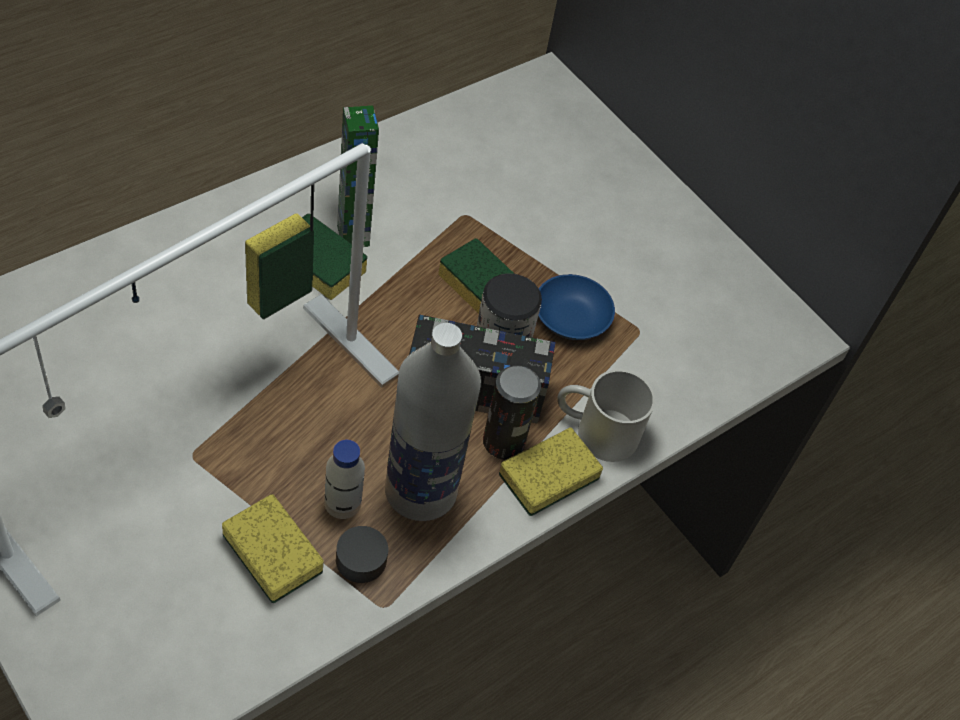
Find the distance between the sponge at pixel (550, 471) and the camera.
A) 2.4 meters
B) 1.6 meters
B
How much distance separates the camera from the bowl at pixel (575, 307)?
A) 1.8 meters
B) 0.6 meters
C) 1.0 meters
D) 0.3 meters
A
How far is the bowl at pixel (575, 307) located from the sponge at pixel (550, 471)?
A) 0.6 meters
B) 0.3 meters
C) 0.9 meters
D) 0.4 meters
B
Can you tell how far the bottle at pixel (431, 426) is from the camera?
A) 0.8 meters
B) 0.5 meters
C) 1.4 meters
C
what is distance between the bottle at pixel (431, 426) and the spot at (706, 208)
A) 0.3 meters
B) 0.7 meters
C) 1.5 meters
B
